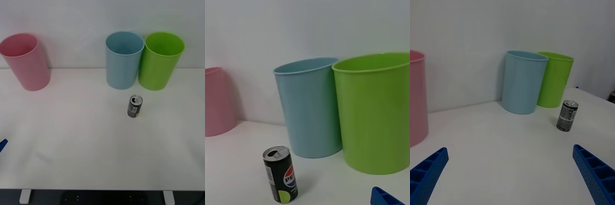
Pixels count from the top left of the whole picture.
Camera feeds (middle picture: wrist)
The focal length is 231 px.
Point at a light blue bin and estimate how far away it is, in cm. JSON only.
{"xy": [309, 108], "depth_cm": 52.3}
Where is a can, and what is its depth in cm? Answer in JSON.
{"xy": [281, 175], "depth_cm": 42.5}
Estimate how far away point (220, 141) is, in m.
0.787
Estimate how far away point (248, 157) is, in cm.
64.9
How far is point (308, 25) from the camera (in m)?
0.595
